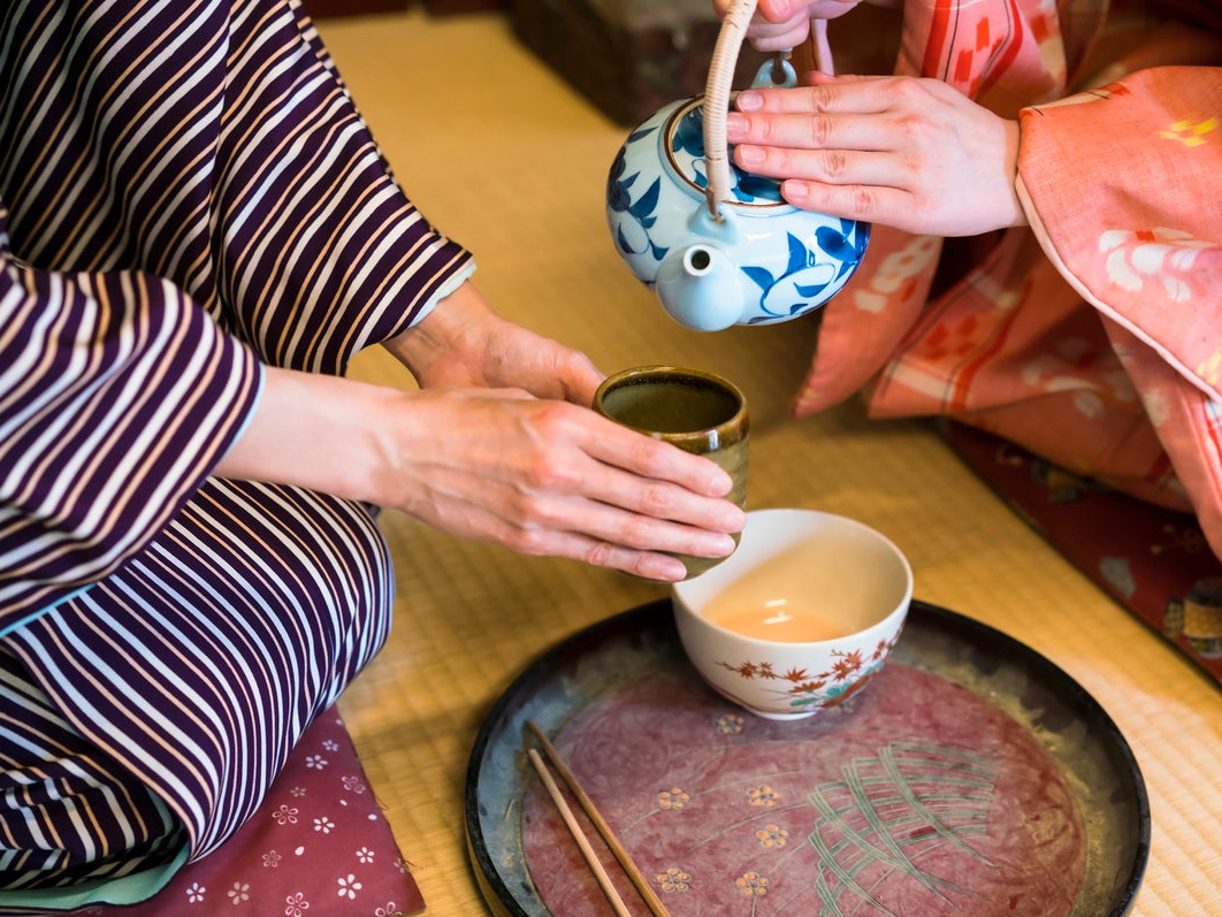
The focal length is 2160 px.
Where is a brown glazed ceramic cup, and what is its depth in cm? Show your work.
Location: (685, 421)
Opposite edges: (635, 368), (747, 495)
Size in pixels = sqrt((747 - 635)^2 + (495 - 368)^2) = 169 px
True size ≈ 7.9 cm
Depth = focal length * true size / size in pixels = 2160 * 7.9 / 169 = 101.0 cm
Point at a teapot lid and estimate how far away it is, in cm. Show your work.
Location: (696, 162)
Opposite edges: (665, 123), (780, 206)
Size in pixels = sqrt((780 - 665)^2 + (206 - 123)^2) = 142 px
True size ≈ 6.8 cm
Depth = focal length * true size / size in pixels = 2160 * 6.8 / 142 = 103.4 cm
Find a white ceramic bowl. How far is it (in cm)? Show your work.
Location: (794, 612)
Opposite edges: (694, 660), (907, 559)
Size in pixels = sqrt((907 - 694)^2 + (660 - 559)^2) = 236 px
True size ≈ 12.9 cm
Depth = focal length * true size / size in pixels = 2160 * 12.9 / 236 = 118.1 cm
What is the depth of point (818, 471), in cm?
139.0
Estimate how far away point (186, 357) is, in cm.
90.1
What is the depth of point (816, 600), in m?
1.195
